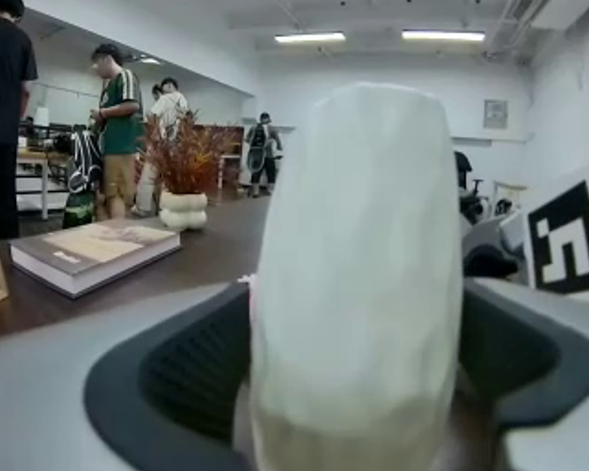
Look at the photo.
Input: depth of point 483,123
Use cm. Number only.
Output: 395.6
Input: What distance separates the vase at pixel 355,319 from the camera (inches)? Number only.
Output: 2.8
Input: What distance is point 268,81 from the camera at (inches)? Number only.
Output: 205.3
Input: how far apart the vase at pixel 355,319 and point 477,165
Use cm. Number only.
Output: 545.5
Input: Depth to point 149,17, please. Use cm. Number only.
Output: 293.2
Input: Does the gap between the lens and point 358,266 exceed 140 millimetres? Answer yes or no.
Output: no
